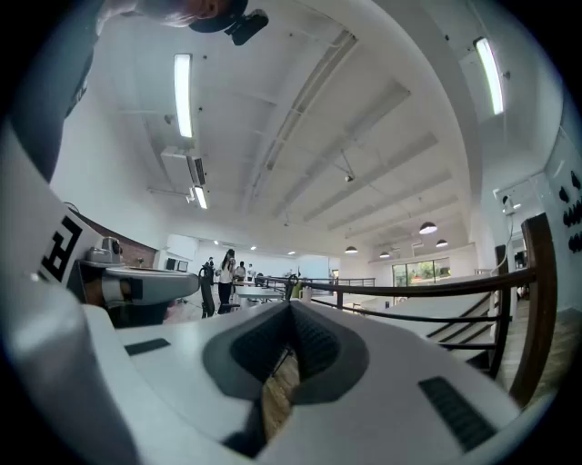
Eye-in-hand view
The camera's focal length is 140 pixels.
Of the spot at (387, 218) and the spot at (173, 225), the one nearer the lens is the spot at (173, 225).
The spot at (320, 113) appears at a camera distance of 192cm.
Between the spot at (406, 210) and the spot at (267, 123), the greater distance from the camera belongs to the spot at (406, 210).
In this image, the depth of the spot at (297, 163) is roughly 315cm.
